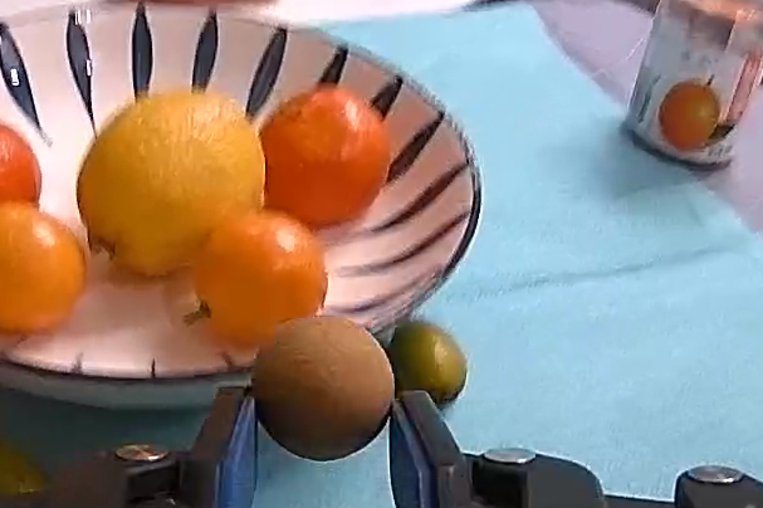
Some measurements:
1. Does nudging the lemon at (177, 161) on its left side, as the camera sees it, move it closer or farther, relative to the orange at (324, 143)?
closer
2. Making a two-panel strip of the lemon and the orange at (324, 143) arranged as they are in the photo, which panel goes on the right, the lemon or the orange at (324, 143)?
the orange
